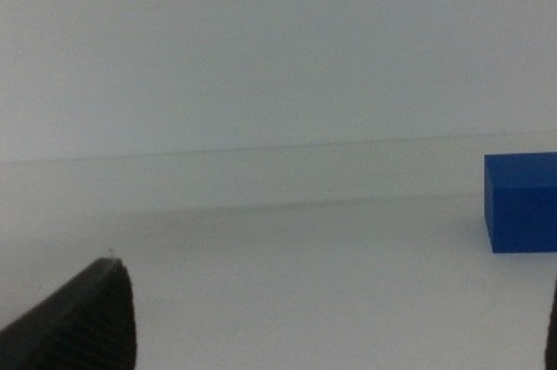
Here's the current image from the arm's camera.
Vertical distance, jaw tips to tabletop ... 196 mm
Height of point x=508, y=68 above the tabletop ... 64 mm
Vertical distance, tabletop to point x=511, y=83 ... 49 mm
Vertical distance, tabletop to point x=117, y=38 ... 115 mm
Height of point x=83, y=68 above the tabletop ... 88 mm
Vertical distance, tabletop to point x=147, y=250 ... 0 mm
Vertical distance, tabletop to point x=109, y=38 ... 116 mm
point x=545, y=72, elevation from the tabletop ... 58 mm
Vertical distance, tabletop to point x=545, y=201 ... 43 mm
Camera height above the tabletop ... 271 mm
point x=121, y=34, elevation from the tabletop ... 119 mm
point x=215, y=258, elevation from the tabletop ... 0 mm
